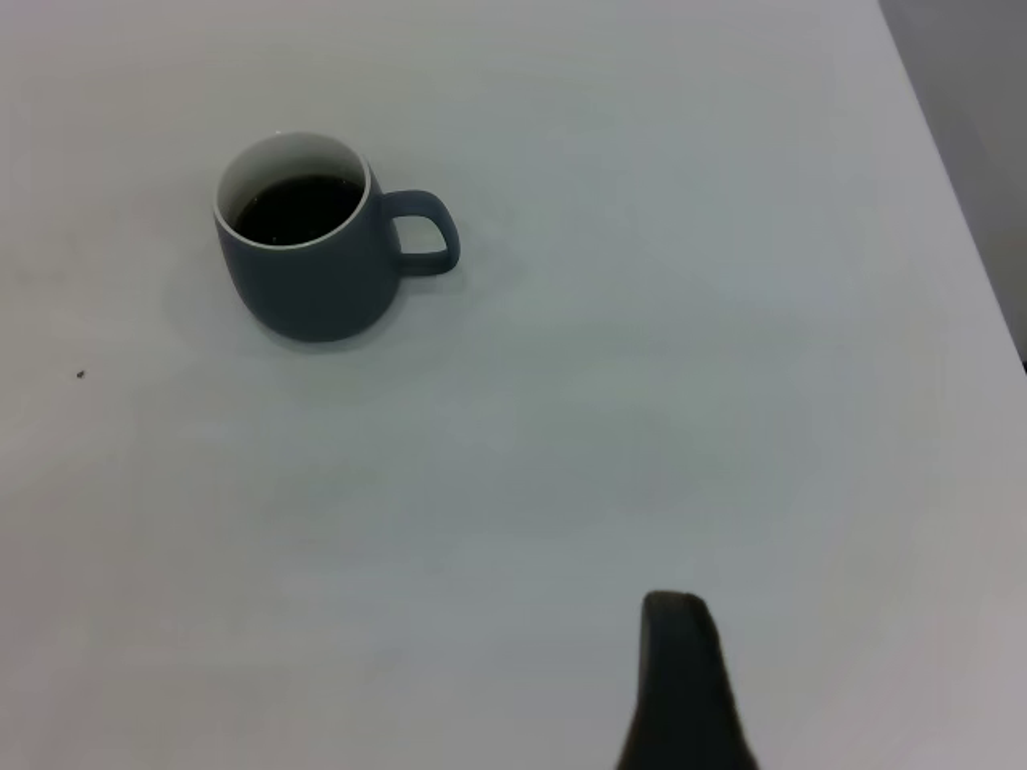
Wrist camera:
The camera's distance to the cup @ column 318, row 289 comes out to 51.4 centimetres.
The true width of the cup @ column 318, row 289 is 9.7 centimetres.
